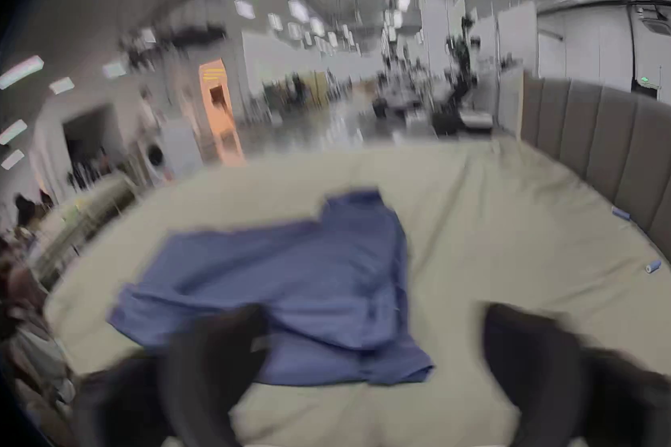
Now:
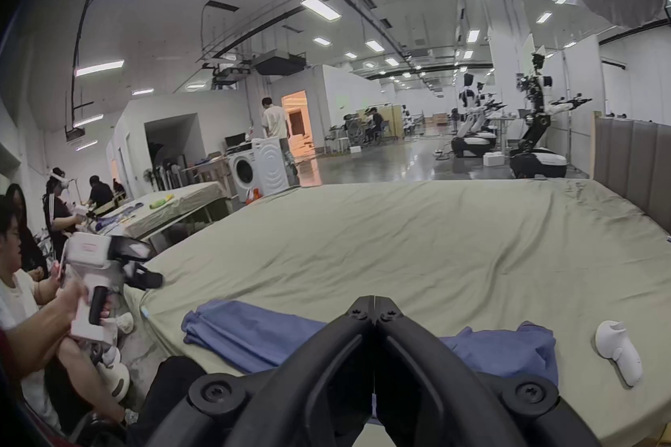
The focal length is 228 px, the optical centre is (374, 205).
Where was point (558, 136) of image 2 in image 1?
[485, 98]
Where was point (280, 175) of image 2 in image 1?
[193, 155]
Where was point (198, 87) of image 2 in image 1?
[114, 72]
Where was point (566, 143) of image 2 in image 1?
[494, 105]
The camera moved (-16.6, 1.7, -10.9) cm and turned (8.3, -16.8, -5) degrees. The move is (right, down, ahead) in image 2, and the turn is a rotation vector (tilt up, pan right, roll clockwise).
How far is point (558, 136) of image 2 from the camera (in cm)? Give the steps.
Same point in image 1: (485, 98)
Lens distortion: too large to triangulate
Depth ≈ 287.0 cm
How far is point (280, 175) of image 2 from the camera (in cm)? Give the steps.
Same point in image 1: (193, 155)
Lens distortion: too large to triangulate
Depth ≈ 314.0 cm
